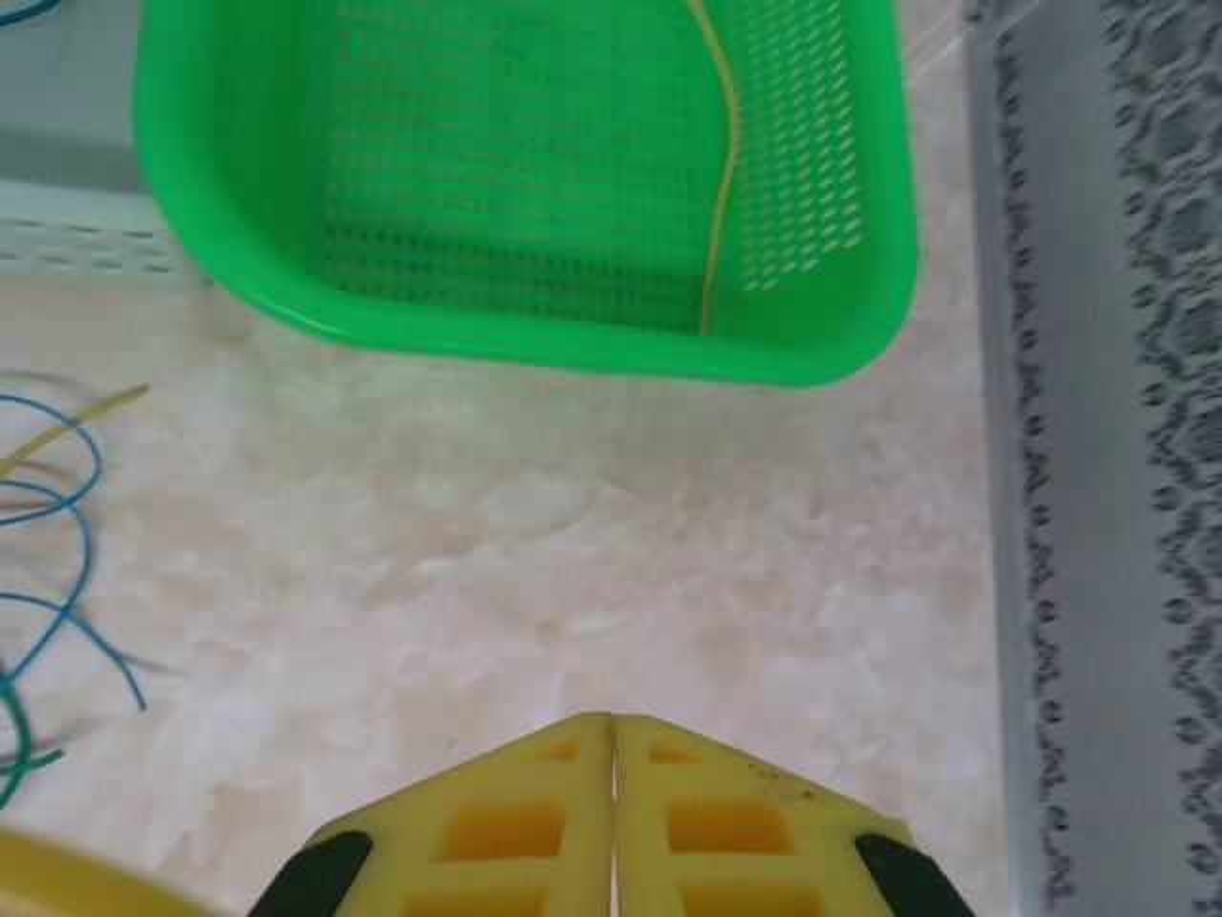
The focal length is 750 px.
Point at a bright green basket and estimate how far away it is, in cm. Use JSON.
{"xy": [430, 176], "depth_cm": 32.4}
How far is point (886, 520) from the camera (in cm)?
38.4
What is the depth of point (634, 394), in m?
0.34
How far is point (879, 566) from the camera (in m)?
0.38
